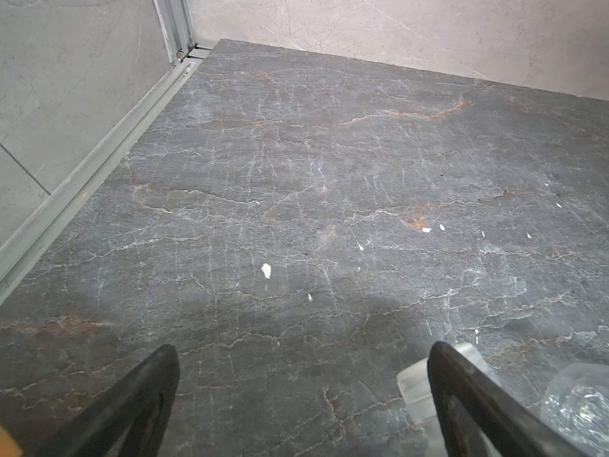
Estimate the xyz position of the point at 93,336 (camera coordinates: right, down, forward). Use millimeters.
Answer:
(-120, 57, 149)

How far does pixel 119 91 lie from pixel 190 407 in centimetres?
34.0

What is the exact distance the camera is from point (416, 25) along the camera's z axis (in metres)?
0.340

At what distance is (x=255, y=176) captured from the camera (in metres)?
0.222

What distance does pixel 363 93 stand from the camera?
308mm

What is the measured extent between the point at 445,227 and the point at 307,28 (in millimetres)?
330

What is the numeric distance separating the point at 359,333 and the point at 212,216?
0.130 metres

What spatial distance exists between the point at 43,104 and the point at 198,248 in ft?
0.679

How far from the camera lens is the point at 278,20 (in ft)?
1.176

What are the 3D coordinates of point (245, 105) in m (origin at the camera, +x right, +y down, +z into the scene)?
(-0.065, -0.127, 0.277)

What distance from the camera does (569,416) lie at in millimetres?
145

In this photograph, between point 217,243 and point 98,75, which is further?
point 98,75

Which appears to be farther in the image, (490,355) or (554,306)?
(554,306)

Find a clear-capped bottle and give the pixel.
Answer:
(413,383)

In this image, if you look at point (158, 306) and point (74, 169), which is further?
point (74, 169)

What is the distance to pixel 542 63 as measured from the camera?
1.154ft

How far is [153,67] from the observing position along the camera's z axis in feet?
1.157

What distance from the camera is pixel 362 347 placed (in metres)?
0.156
